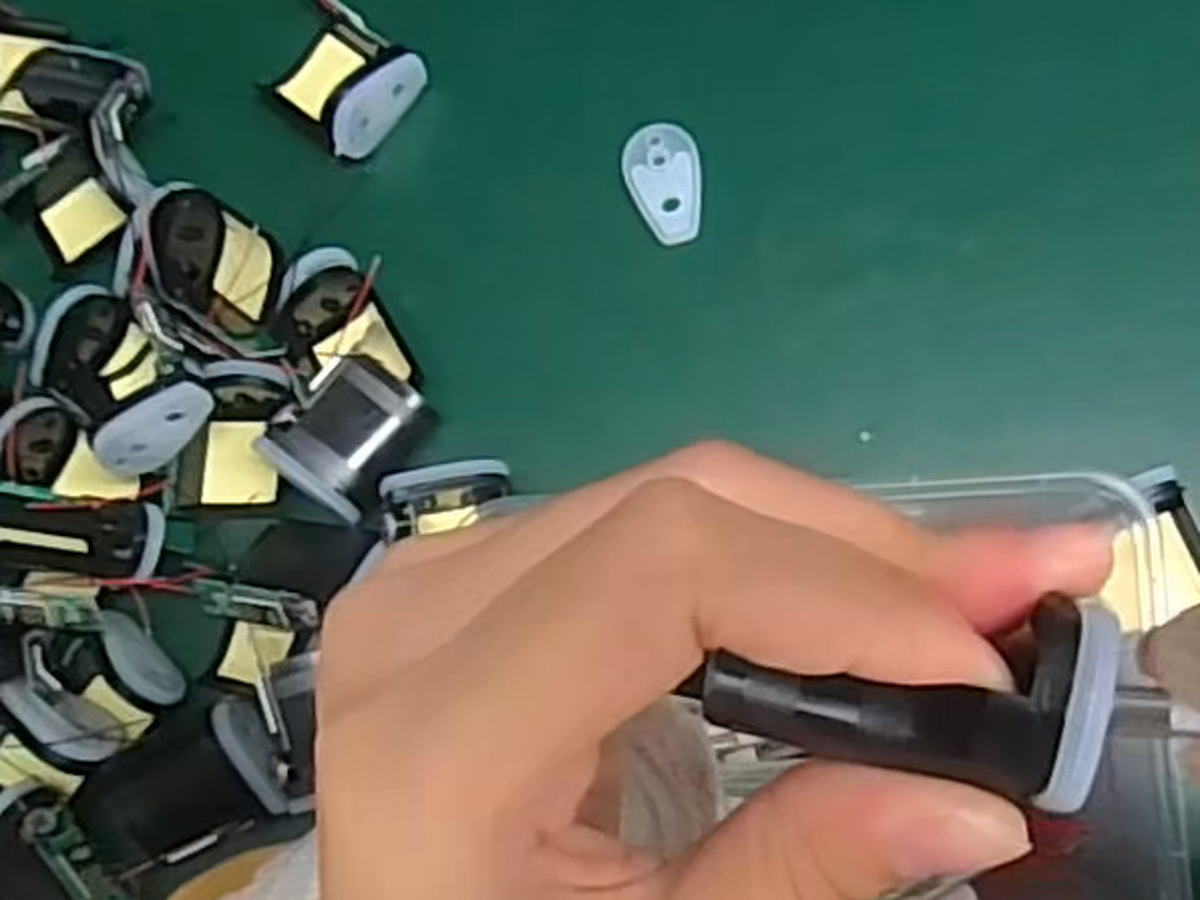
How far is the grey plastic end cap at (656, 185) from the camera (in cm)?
34.5
